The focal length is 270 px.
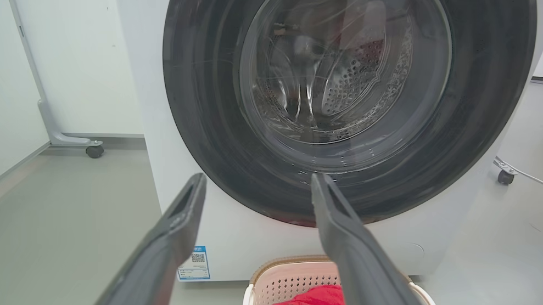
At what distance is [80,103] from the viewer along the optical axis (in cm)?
112.4

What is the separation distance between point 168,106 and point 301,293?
42.3 centimetres

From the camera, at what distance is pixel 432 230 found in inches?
21.28

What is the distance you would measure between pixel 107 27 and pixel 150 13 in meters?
0.820

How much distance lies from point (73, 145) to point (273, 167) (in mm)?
1164

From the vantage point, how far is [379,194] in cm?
45.6

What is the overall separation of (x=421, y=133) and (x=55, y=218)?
1.016 meters

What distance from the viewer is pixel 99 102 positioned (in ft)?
3.678

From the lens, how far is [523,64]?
0.361 metres

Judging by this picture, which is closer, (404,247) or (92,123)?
(404,247)

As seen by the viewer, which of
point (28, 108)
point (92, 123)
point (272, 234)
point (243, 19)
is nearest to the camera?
point (243, 19)

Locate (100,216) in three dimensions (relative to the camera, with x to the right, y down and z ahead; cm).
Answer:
(-54.7, 20.4, 81.0)

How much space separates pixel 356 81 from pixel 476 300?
63.0cm

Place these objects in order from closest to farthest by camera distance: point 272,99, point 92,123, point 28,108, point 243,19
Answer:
point 243,19 → point 272,99 → point 28,108 → point 92,123

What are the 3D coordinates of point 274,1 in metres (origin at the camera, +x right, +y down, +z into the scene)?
(0.004, -0.181, 0.334)

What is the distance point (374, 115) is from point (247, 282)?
0.467 m

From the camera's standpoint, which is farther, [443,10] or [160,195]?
[160,195]

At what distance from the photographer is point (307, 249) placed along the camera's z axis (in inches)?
21.40

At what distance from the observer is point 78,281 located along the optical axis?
23.35 inches

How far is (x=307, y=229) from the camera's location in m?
0.514

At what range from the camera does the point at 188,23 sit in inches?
12.75

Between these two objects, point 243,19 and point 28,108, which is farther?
point 28,108

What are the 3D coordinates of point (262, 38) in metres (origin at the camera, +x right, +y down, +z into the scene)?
(-0.012, -0.150, 0.364)
